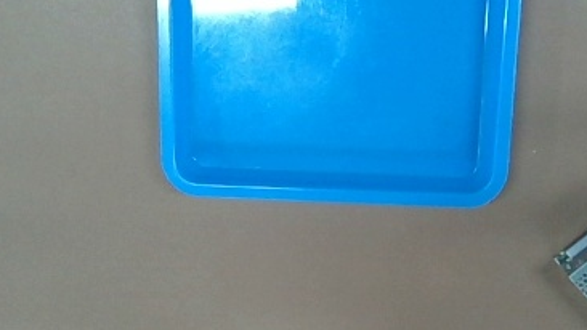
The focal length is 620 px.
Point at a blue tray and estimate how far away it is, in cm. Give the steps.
Location: (337, 50)
Opposite edges: (160, 55), (516, 63)
Span in the image = √((516 − 160)² + (63 − 55)²) = 356 px
Real span ≈ 33.2 cm
Distance = focal length × real span / span in the image = 620 × 33.2 / 356 = 57.8 cm
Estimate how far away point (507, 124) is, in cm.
58.5
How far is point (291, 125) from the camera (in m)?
0.620
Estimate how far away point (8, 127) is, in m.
0.633
